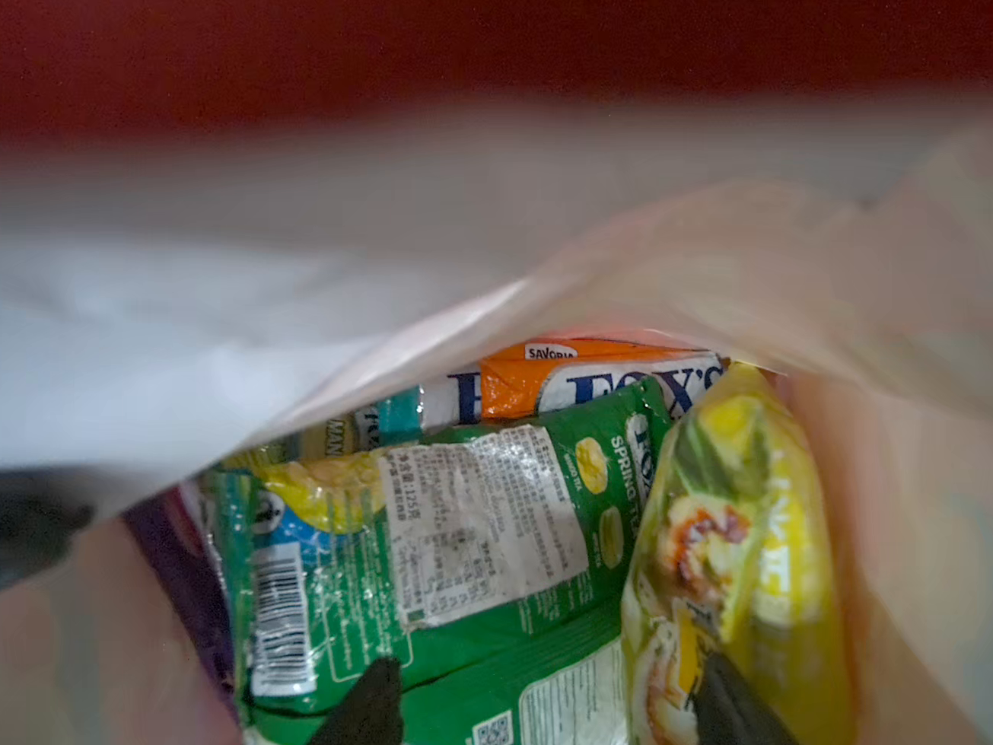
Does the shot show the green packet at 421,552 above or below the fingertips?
above
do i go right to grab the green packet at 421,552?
no
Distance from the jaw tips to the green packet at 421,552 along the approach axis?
0.041 m
